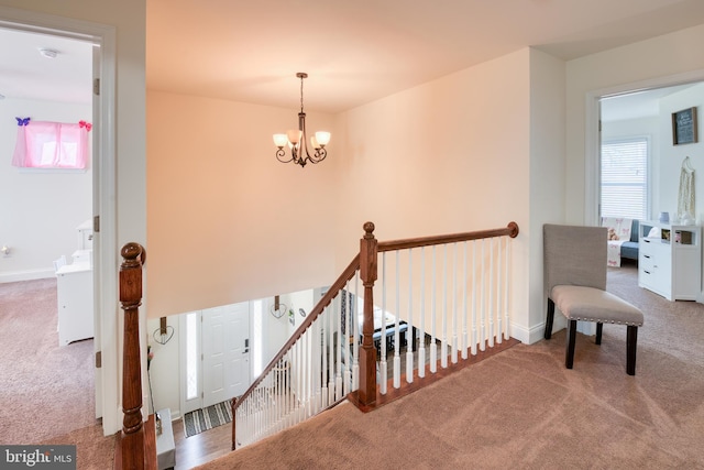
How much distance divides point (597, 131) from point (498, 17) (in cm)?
147

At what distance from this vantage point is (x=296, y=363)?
3.01m

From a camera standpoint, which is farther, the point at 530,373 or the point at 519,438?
the point at 530,373

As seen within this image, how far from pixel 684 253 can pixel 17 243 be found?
325 inches

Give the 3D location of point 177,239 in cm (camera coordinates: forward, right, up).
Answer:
(419, -218, -6)

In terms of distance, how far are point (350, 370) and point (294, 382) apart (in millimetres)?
833

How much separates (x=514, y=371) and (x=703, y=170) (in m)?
3.85

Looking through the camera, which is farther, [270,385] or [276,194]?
[276,194]

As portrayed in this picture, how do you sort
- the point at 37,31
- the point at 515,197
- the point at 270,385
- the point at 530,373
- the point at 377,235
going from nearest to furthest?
the point at 37,31 < the point at 530,373 < the point at 515,197 < the point at 270,385 < the point at 377,235

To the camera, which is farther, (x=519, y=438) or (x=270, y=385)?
(x=270, y=385)

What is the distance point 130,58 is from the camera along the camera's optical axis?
1.81 metres

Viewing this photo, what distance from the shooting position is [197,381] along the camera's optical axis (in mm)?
6375

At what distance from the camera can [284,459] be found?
1.63m

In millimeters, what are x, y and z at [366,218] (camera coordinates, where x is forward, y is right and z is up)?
(4809, 213, 237)

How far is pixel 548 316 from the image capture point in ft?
9.53

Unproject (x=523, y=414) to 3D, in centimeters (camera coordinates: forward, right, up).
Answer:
(195, 99, -104)

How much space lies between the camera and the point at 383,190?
4.47 metres

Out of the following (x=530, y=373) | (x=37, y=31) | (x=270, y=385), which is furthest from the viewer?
(x=270, y=385)

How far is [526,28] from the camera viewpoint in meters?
2.42

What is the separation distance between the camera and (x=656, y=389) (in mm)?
2170

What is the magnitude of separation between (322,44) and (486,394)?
284 cm

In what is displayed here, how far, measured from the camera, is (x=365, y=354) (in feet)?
6.85

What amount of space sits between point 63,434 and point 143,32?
7.27ft
